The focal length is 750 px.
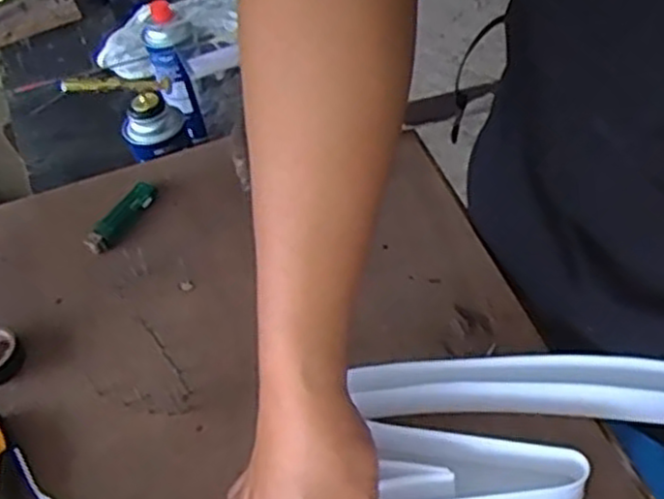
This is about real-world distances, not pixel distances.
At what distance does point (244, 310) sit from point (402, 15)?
0.299m

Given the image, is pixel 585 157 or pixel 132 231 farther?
pixel 132 231

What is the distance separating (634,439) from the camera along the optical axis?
21.15 inches

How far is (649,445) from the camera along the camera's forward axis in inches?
21.05

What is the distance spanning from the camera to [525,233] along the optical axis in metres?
0.533

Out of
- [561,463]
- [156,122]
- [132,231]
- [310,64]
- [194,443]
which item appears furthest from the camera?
[156,122]

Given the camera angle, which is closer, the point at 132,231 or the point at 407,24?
the point at 407,24

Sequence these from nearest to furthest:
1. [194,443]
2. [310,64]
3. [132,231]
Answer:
[310,64]
[194,443]
[132,231]

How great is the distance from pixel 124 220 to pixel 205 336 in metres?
0.157

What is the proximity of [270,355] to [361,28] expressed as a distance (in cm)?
17.3

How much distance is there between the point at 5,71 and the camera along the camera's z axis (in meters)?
1.232

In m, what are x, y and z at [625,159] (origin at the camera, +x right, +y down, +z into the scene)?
(0.135, -0.041, 0.335)

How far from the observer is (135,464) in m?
0.544

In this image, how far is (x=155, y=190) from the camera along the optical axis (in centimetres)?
70.2

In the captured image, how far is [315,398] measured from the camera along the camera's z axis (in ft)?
1.288

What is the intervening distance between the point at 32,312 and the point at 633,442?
479 millimetres

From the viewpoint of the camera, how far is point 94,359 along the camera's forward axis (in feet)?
1.951

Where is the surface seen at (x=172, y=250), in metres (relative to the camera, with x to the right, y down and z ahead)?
(-0.135, 0.000, 0.657)

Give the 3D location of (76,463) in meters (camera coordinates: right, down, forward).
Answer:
(-0.179, 0.150, 0.554)

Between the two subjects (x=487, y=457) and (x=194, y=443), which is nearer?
(x=487, y=457)

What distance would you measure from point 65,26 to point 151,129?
1.933 feet

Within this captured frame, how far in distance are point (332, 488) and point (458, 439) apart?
0.369 feet

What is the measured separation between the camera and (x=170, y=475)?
1.750ft
